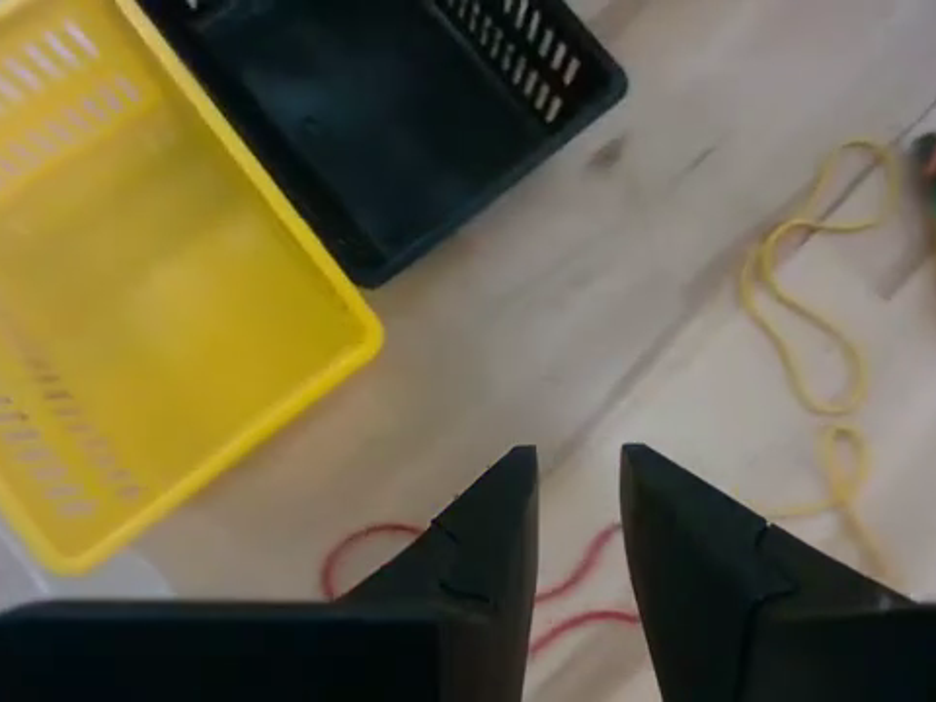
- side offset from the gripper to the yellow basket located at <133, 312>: Left: 6.1 inches.
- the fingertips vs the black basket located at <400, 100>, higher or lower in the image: Lower.
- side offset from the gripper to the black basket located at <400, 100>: Left: 2.4 inches.
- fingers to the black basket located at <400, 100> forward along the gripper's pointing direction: 6.8 inches.
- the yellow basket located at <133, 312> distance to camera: 9.1 inches.
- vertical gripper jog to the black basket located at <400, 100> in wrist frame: Up: 2.6 inches.
